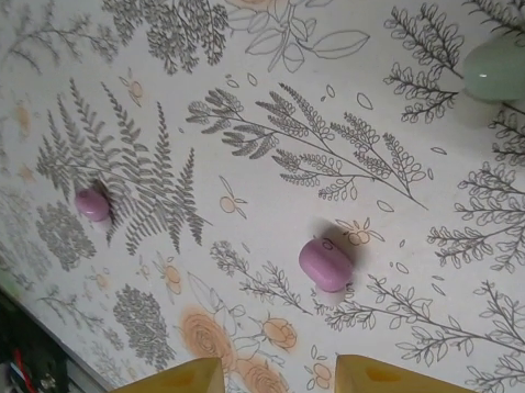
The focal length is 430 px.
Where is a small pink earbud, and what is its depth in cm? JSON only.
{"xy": [91, 204], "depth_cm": 24.7}
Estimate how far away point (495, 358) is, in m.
0.14
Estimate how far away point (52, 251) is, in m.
0.32
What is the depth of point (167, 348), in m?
0.27
